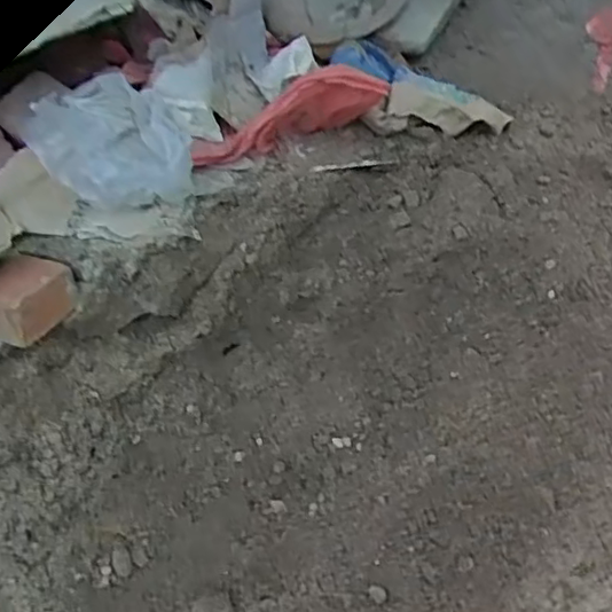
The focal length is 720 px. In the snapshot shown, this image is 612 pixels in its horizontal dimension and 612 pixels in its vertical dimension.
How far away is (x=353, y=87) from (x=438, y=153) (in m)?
0.157

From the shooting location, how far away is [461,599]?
2.359 feet

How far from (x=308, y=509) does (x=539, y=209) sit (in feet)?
1.517

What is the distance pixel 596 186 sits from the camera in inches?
37.52

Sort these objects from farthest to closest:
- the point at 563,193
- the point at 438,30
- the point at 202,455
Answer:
the point at 438,30 > the point at 563,193 > the point at 202,455

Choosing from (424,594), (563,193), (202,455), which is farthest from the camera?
(563,193)

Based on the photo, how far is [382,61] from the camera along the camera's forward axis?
3.027 ft

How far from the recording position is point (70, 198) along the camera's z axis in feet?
2.407

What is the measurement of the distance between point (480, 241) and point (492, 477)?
271 mm

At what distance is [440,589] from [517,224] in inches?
16.91

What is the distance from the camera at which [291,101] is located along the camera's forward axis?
2.616 feet

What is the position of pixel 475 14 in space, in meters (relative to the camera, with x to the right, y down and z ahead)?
(0.250, -0.431, 1.069)

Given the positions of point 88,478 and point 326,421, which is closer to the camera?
point 88,478

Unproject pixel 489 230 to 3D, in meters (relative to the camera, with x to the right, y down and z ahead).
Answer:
(0.217, -0.089, 0.847)

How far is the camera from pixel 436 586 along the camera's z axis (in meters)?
0.727

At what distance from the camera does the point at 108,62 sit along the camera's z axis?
0.870 m

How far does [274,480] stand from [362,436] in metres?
0.117

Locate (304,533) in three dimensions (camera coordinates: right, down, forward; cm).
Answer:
(-0.2, 25.2, 79.3)

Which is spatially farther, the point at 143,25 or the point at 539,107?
the point at 539,107

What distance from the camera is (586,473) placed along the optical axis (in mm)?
737

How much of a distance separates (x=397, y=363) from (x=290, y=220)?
0.717 ft

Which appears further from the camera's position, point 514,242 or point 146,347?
point 514,242

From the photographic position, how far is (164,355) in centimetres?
76.8
